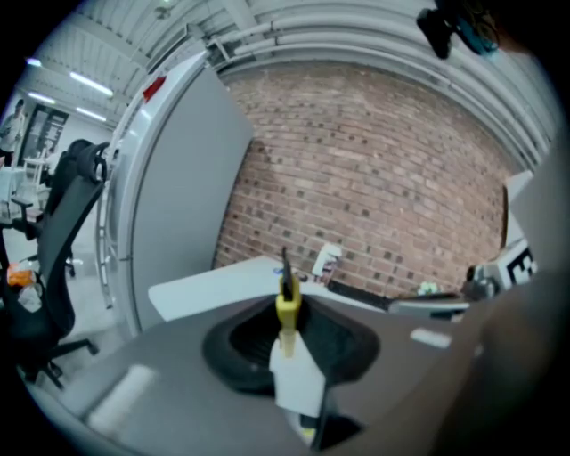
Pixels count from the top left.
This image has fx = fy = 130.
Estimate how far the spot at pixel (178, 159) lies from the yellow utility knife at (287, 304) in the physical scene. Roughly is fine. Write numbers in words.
Six hundred seven millimetres.
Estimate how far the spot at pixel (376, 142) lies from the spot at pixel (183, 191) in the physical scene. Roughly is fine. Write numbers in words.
One thousand eight millimetres.
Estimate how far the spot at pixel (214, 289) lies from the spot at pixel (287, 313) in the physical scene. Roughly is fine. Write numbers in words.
Three hundred twenty-five millimetres.
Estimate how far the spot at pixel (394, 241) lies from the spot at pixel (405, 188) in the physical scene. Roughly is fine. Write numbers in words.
Two hundred ninety-four millimetres.
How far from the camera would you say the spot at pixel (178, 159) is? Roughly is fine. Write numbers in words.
Three hundred ninety-eight millimetres.
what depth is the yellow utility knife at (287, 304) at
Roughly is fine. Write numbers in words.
Eighty-three millimetres.
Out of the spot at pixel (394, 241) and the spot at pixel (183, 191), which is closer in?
The spot at pixel (183, 191).
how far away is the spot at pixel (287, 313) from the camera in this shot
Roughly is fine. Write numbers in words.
Eighty-three millimetres.
